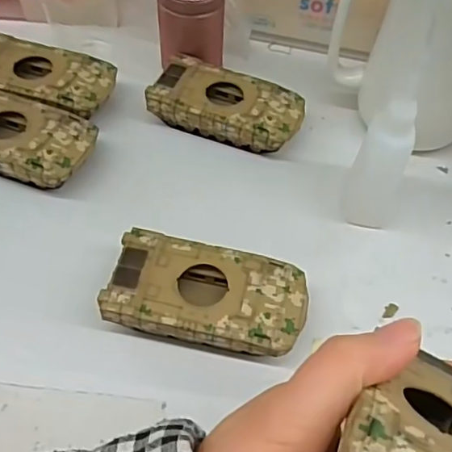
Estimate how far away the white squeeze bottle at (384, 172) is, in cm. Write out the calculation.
Opposite edges: (400, 100), (360, 225)
Real size ~ 7.3 cm
Size in pixels = sqrt((400 - 360)**2 + (225 - 100)**2) = 131 px
Focal length ~ 560 px
Distance from the camera = focal length * real size / size in pixels = 560 * 7.3 / 131 = 31.2 cm
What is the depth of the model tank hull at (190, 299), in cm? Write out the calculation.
Opposite edges: (112, 272), (306, 317)
Real size ~ 10.1 cm
Size in pixels = sqrt((306 - 112)**2 + (317 - 272)**2) = 199 px
Distance from the camera = focal length * real size / size in pixels = 560 * 10.1 / 199 = 28.4 cm
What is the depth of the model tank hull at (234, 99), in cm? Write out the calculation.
Opposite edges: (153, 83), (300, 129)
Real size ~ 10.1 cm
Size in pixels = sqrt((300 - 153)**2 + (129 - 83)**2) = 154 px
Distance from the camera = focal length * real size / size in pixels = 560 * 10.1 / 154 = 36.7 cm
